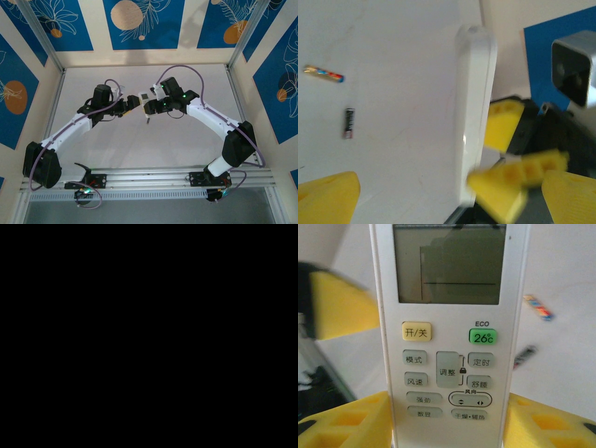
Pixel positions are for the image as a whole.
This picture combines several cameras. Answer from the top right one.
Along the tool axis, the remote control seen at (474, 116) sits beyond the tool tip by 0.7 in.
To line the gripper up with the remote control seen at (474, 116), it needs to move 0.5 in right.
